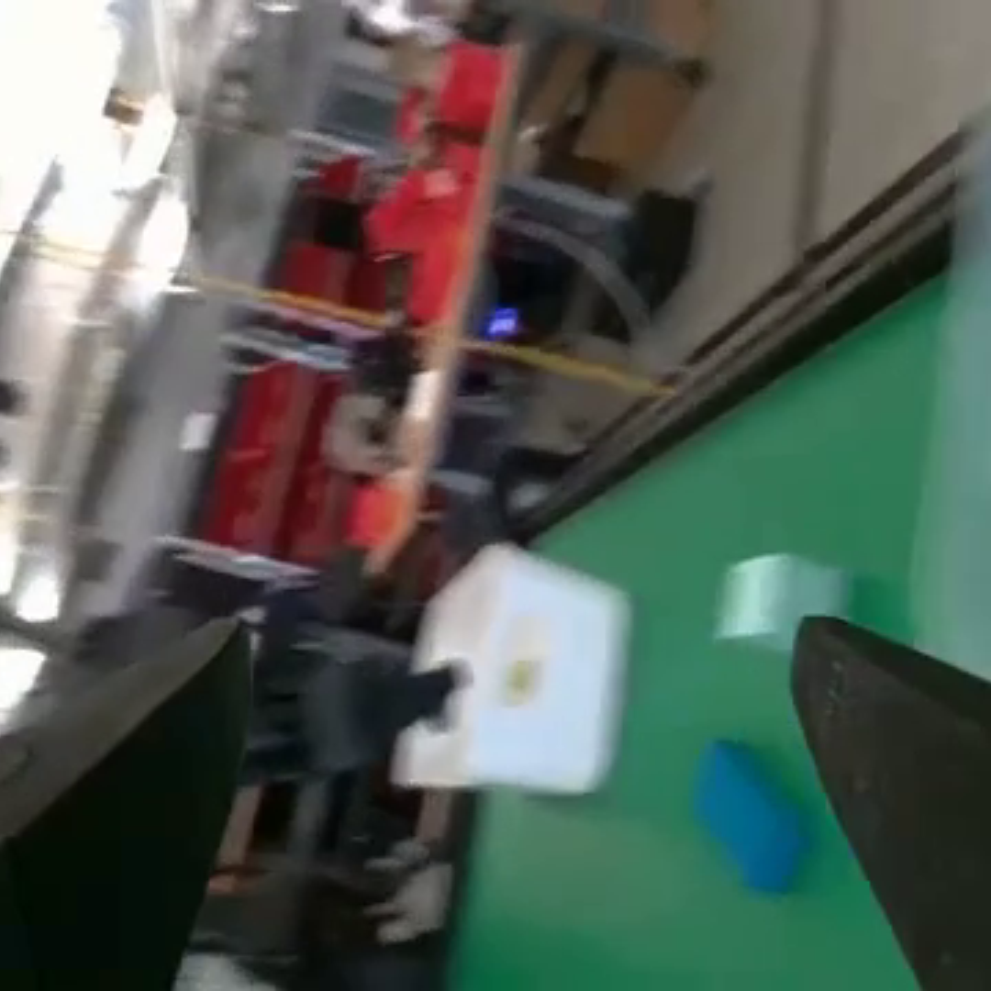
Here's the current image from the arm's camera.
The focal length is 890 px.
the block at (750, 816) offset above or below gripper aim (wrist camera): Down by 0.17 m.
the block at (750, 816) left or right of hand: Right.
remaining end effector advance to the block at (750, 816): 0.17 m.
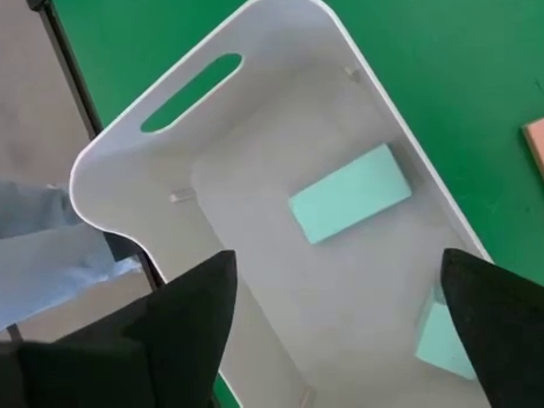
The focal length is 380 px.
the mint green cube at (365, 187) left or right of hand: Right.
remaining end effector advance to the mint green cube at (365, 187): 0.08 m.
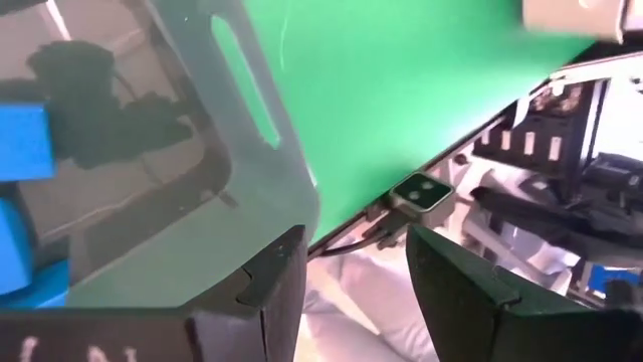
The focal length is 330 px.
the block at (27, 162) left or right of hand: Left.
remaining end effector advance to the block at (27, 162): 0.03 m.
